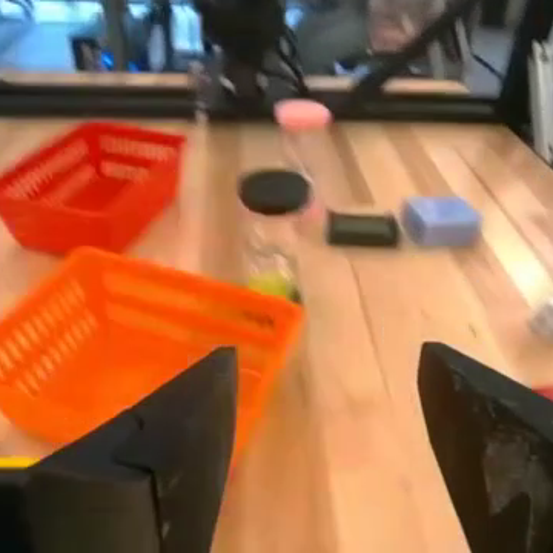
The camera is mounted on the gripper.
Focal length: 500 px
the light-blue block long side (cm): 7
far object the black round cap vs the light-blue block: light-blue block
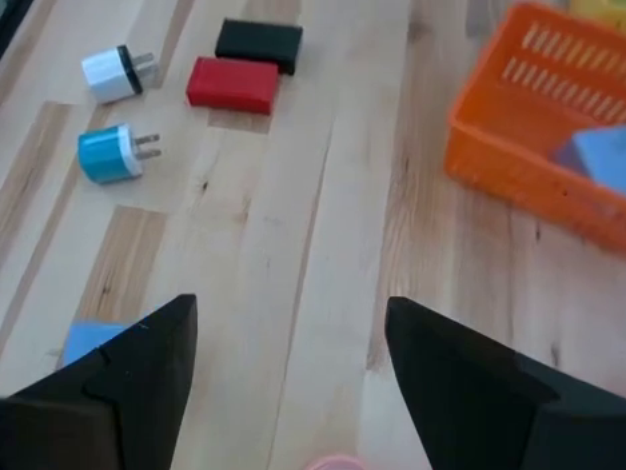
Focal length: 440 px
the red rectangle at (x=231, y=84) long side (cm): 6
